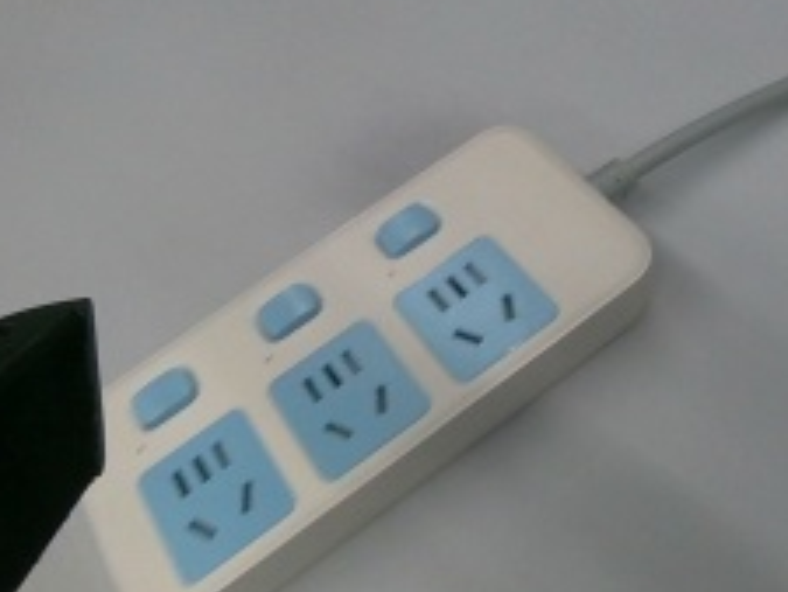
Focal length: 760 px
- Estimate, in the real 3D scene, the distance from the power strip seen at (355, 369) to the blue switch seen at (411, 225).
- 1.8 inches
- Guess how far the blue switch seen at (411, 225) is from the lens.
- 8.8 inches
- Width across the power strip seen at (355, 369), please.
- 2.8 inches
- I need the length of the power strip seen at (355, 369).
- 6.5 inches
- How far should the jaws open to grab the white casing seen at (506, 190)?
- 2.8 inches
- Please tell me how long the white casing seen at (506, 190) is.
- 6.4 inches
